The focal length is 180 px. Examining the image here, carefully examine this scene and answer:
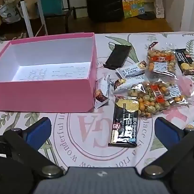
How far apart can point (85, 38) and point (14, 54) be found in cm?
25.9

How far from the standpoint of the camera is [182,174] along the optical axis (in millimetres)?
57

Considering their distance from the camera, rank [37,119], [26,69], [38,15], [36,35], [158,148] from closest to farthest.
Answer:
[158,148] → [37,119] → [26,69] → [36,35] → [38,15]

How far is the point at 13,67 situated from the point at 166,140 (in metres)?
0.56

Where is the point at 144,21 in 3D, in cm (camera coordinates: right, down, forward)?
(51.1, -81.4, 172.9)

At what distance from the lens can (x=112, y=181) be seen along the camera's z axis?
0.194 ft

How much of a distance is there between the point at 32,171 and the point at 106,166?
12.05 inches

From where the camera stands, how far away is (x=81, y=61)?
56.8cm

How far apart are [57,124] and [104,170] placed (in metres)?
0.37

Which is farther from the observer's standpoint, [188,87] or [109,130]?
[188,87]

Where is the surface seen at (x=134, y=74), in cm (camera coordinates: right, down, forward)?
(10.8, -6.4, 49.9)

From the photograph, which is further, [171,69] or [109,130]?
[171,69]

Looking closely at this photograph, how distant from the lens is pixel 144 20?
173.9 cm

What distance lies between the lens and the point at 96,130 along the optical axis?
1.319 ft

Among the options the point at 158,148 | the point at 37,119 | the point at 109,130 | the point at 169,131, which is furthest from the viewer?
the point at 37,119

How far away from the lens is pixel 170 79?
1.451ft

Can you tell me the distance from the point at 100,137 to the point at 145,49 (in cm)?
36.8

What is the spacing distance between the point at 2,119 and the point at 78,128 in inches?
8.79

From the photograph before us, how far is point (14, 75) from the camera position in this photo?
0.56 metres

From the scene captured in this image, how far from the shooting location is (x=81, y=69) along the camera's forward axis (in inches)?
21.52

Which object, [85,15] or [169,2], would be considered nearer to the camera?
[169,2]

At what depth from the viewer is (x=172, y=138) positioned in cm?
10.8

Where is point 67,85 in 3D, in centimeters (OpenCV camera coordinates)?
(-6.2, -2.3, 37.0)
